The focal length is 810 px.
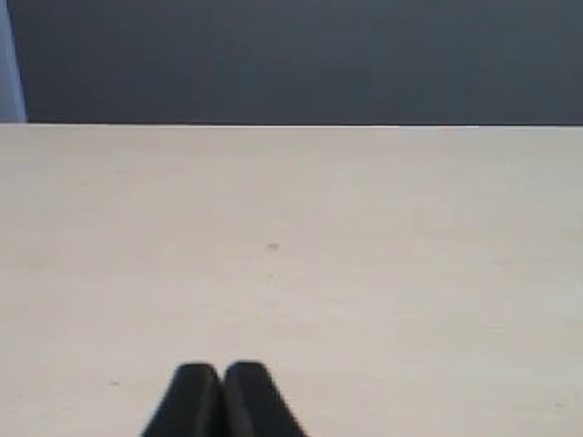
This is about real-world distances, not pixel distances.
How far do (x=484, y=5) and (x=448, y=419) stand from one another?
0.482m

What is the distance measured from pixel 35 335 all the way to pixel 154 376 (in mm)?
67

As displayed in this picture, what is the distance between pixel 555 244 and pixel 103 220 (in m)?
0.252

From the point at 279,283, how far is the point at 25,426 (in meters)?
0.146

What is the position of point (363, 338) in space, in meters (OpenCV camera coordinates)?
(0.033, 0.055, 0.379)

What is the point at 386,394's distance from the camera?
34.6cm

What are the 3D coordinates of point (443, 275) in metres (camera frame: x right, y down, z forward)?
(0.077, 0.029, 0.426)

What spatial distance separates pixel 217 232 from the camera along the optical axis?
46.2 cm

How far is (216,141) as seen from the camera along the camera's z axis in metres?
0.574

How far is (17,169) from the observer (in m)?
0.532

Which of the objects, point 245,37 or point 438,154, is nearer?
point 438,154

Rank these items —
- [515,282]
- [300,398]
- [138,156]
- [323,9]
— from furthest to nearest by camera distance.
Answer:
[323,9] > [138,156] > [515,282] > [300,398]

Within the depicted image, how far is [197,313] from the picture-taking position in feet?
1.288

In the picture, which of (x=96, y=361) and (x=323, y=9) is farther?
(x=323, y=9)

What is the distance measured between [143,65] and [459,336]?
1.576 ft

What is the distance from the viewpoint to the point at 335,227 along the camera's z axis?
1.533 ft

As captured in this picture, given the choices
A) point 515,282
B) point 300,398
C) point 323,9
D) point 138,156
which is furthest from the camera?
point 323,9

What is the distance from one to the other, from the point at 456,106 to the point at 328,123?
119mm

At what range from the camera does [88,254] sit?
1.442 feet

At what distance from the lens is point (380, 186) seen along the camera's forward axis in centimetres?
51.3

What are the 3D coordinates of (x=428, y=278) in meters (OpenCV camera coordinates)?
(0.069, 0.031, 0.423)

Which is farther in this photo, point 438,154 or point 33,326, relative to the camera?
point 438,154

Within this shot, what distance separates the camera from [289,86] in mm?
766
